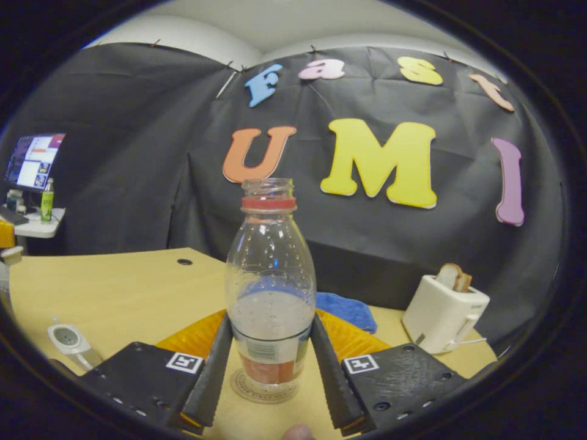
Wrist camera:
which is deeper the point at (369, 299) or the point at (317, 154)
the point at (317, 154)
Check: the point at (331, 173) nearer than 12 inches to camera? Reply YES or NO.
NO
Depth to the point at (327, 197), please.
25.4 inches
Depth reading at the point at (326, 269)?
23.9 inches
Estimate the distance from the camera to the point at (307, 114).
28.4 inches
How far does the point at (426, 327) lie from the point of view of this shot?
11.4 inches
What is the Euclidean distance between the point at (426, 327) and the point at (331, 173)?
22.5 inches
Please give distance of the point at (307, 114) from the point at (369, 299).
31.5 inches
